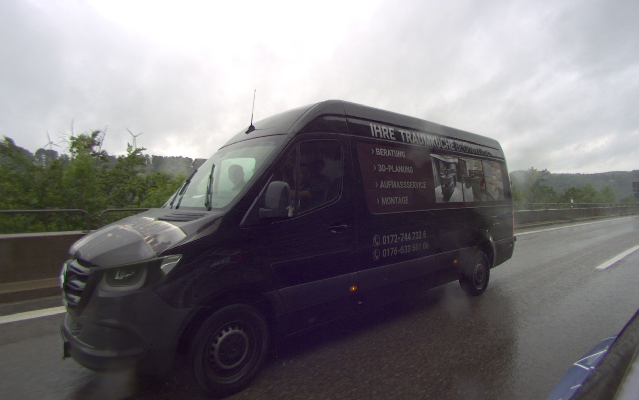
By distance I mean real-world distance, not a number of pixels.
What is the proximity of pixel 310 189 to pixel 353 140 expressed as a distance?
0.69m

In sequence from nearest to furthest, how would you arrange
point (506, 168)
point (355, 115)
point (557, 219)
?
point (355, 115) → point (506, 168) → point (557, 219)

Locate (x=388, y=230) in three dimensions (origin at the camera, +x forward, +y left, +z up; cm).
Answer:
(374, -76, -32)

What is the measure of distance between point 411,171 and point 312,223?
179cm

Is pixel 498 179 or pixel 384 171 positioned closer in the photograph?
pixel 384 171

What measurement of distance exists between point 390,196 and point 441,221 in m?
0.91

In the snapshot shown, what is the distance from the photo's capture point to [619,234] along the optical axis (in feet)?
47.0

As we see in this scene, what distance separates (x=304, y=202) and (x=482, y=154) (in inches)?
136

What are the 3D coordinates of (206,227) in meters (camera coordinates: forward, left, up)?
(2.75, 0.92, -0.21)

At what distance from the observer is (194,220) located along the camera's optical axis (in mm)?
2893

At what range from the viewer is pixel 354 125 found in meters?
3.59

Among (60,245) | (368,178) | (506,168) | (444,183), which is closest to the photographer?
(368,178)

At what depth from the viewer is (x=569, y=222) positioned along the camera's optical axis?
70.6 ft

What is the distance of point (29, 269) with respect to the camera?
17.6 ft

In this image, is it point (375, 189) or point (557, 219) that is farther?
point (557, 219)

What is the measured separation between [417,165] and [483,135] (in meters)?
2.17

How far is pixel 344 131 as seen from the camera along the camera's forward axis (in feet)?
11.4

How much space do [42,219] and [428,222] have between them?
11960 mm

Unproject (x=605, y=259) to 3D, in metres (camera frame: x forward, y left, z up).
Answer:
(8.47, -7.11, -1.41)

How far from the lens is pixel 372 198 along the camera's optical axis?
373 centimetres

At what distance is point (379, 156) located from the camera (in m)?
3.85

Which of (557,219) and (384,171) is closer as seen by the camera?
(384,171)

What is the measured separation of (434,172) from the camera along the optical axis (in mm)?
4593
